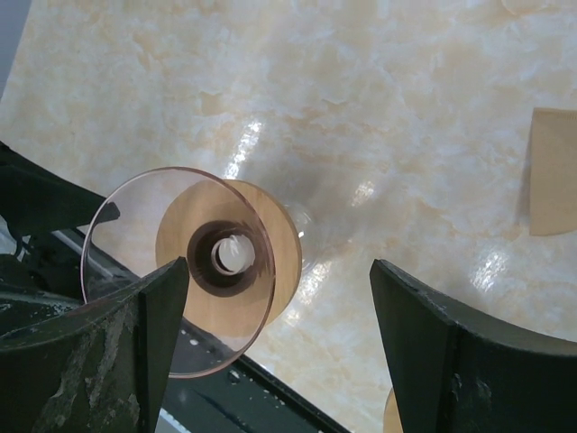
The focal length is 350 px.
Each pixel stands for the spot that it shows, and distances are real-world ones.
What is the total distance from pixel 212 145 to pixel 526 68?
1.085ft

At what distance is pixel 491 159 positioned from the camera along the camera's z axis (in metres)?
0.336

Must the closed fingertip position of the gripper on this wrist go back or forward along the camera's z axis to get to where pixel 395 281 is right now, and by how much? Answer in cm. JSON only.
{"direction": "back", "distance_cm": 3.0}

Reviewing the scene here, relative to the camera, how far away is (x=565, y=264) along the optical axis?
1.064 ft

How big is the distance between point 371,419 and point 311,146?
309 mm

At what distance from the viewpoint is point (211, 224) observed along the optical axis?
0.880 ft

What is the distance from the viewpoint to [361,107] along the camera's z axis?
369mm

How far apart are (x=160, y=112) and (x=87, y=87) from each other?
124 millimetres

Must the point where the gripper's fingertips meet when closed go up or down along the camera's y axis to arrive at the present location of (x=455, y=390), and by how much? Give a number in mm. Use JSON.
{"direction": "down", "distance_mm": 18}

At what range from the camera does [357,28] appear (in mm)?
364

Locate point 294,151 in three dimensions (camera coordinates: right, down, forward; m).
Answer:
(0.007, -0.076, 0.394)

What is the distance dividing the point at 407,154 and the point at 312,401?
0.977 ft

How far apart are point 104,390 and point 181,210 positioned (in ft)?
0.673

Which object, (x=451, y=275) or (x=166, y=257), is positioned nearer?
(x=166, y=257)

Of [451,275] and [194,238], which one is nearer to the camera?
[194,238]

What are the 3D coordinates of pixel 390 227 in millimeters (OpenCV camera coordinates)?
(107, 9, 369)

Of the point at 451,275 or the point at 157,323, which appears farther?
the point at 451,275

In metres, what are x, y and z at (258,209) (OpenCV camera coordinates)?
(-0.022, -0.007, 0.256)

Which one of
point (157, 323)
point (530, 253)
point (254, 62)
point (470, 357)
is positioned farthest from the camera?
point (254, 62)

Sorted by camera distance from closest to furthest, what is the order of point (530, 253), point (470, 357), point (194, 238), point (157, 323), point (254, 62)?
1. point (470, 357)
2. point (157, 323)
3. point (194, 238)
4. point (530, 253)
5. point (254, 62)

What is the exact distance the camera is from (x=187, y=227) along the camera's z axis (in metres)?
0.274

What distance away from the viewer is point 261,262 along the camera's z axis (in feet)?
0.842

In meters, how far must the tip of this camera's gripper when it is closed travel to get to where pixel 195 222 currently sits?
0.141

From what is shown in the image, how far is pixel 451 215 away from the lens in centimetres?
35.0

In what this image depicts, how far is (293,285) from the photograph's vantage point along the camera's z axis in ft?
0.829

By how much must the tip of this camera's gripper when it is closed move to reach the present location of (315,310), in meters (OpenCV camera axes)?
(0.034, 0.083, 0.252)

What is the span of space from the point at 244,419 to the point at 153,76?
0.444 m
